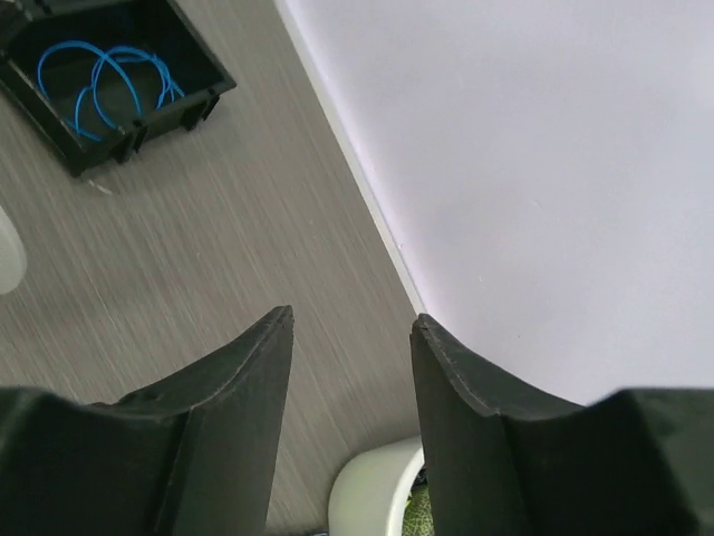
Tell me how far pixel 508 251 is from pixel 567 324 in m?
0.114

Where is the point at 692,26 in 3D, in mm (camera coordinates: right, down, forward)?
(284, -205, 369)

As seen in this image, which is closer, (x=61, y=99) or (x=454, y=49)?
(x=61, y=99)

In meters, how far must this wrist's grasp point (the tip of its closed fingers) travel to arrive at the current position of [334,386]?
0.405

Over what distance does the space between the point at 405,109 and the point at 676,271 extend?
14.57 inches

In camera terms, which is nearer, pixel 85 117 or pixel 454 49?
pixel 85 117

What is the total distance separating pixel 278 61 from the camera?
61.0 cm

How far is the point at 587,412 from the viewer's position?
0.136 ft

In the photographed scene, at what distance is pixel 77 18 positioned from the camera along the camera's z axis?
38.7 cm

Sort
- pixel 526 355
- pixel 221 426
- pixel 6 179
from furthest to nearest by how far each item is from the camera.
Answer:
pixel 526 355
pixel 6 179
pixel 221 426

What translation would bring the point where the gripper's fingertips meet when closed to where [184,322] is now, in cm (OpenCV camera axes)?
(-17.5, 3.8, 29.6)

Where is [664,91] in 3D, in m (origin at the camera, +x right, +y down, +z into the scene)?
(0.280, -0.162, 0.396)

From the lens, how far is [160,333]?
0.428m

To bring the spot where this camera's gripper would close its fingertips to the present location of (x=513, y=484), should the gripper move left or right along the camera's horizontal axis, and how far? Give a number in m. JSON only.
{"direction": "right", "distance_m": 0.024}

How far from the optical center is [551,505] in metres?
0.051

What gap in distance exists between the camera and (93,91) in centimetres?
44.1

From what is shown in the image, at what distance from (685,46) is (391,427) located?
0.506 metres

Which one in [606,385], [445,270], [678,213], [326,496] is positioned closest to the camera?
[678,213]

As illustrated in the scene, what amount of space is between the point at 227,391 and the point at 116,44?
0.519m

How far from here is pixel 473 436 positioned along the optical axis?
7.1 centimetres

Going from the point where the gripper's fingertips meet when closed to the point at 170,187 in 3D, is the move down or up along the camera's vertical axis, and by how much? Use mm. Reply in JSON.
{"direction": "up", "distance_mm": 105}

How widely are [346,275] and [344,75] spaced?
0.298 m

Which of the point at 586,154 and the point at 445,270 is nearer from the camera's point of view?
the point at 586,154

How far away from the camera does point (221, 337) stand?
46.4 cm

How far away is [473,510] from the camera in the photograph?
0.076 meters

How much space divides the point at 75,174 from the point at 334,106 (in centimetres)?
37.7

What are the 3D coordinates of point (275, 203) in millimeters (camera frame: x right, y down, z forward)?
(-105, -80, 548)
